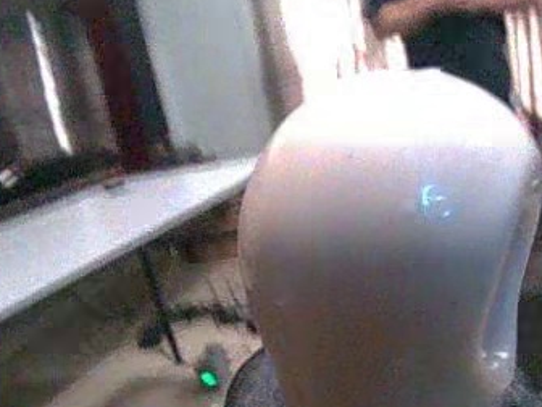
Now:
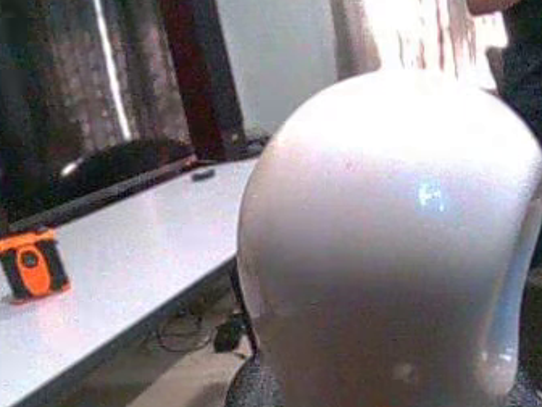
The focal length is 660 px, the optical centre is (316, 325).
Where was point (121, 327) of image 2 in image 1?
[1, 309]
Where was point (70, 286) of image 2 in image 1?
out of view
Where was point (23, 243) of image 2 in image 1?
out of view
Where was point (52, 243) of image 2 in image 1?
out of view
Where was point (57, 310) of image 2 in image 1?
out of view
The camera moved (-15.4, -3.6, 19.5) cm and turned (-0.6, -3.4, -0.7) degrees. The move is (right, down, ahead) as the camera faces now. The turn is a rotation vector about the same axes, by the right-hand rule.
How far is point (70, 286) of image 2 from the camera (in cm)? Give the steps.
Match in image 1: out of view, so can't triangulate
Depth ≈ 85.8 cm
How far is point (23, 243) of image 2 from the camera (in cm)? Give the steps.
Match in image 1: out of view, so can't triangulate
Depth ≈ 84.7 cm
